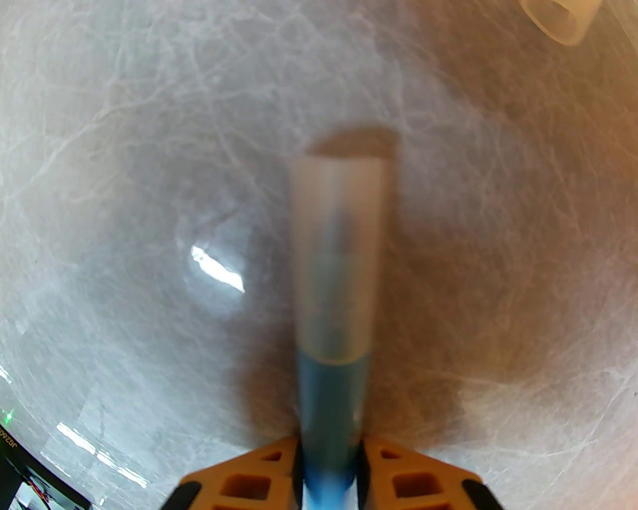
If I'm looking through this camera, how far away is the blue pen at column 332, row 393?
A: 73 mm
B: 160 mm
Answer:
A: 73 mm
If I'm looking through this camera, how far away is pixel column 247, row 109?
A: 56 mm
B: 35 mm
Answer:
A: 56 mm
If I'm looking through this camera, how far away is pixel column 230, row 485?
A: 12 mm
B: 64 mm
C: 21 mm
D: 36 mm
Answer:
B: 64 mm
